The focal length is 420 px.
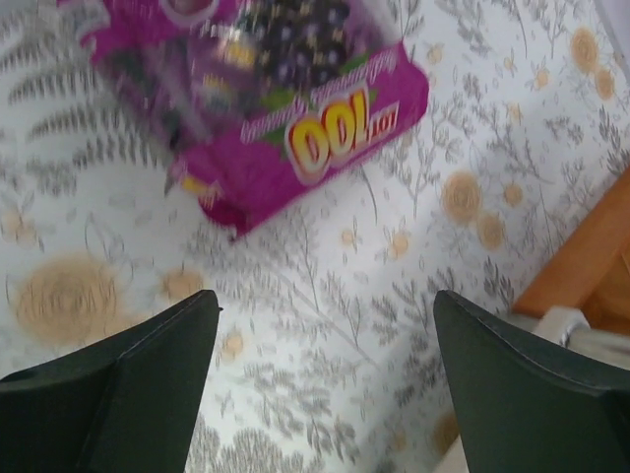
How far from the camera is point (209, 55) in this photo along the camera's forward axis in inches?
6.92

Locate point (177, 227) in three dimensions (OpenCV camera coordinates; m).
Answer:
(-0.075, -0.005, 0.237)

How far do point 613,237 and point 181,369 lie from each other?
361mm

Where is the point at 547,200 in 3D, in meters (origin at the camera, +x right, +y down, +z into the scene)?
(0.202, -0.031, 0.357)

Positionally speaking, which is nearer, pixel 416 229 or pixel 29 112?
pixel 29 112

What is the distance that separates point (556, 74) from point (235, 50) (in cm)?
31.1

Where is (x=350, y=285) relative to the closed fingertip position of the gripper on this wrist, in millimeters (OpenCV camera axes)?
(20, 12, 132)

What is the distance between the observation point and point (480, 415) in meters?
0.102

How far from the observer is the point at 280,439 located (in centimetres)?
26.3

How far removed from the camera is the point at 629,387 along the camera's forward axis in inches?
2.28

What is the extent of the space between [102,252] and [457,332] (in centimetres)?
18.3

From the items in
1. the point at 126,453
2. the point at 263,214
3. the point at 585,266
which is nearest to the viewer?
the point at 126,453

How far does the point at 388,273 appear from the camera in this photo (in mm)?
292

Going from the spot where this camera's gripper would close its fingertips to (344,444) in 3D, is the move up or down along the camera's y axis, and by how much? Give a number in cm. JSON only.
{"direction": "down", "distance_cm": 11.9}

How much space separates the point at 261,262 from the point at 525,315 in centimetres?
21.5

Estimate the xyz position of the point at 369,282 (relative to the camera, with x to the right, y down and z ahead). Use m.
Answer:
(0.037, 0.031, 0.286)

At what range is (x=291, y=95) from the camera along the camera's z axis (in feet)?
0.621

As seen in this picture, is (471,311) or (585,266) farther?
(585,266)

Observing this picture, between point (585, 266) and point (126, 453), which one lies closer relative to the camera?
point (126, 453)

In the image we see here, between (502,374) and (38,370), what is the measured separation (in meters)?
0.092

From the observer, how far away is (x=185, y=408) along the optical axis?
11.5 cm

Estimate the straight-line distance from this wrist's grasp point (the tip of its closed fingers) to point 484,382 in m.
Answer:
0.063

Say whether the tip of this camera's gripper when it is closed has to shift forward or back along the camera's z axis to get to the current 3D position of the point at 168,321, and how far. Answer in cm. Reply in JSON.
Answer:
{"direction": "back", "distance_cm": 4.0}

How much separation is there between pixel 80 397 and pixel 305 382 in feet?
0.703

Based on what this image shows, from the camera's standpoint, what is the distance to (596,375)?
6.9cm

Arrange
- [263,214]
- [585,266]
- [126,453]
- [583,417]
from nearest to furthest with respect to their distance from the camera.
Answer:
[583,417] < [126,453] < [263,214] < [585,266]

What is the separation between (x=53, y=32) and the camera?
0.213 metres
